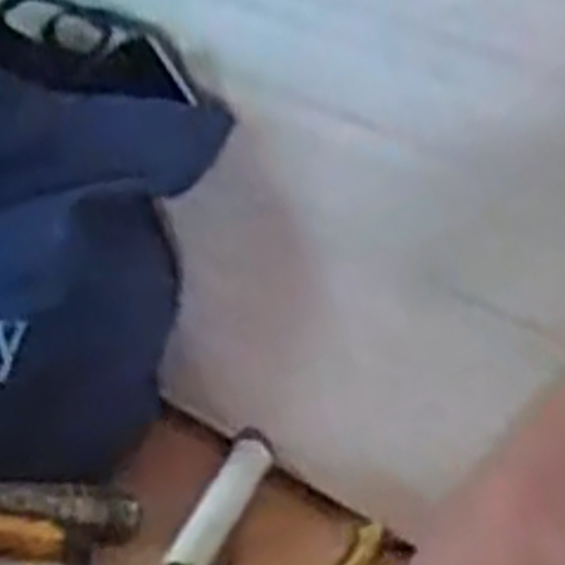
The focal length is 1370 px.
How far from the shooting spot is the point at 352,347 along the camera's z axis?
706 millimetres

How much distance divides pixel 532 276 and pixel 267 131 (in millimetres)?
175

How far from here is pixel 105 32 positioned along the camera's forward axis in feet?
2.517

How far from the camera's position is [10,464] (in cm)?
71.9

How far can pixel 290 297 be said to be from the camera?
72.1cm

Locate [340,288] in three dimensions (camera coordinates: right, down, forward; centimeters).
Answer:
(3.0, 0.3, 70.7)

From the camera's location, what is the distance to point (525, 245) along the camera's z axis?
0.624 metres

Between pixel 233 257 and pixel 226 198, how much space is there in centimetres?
3.2

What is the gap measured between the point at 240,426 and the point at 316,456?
51 mm

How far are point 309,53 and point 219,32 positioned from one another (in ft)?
0.174

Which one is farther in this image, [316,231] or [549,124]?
[316,231]

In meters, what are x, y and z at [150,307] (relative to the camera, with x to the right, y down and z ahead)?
(-0.069, 0.013, 0.725)

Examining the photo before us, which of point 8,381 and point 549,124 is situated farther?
point 8,381

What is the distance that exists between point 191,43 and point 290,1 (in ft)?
0.195

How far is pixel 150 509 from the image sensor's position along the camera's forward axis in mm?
710

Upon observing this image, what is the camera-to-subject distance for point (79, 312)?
703 mm

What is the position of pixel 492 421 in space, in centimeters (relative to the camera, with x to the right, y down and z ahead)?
(10.3, 6.8, 67.1)

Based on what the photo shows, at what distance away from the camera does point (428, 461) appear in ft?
2.234

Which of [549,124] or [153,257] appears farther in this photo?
[153,257]

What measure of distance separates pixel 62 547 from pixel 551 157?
1.004ft

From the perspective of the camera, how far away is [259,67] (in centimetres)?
72.2
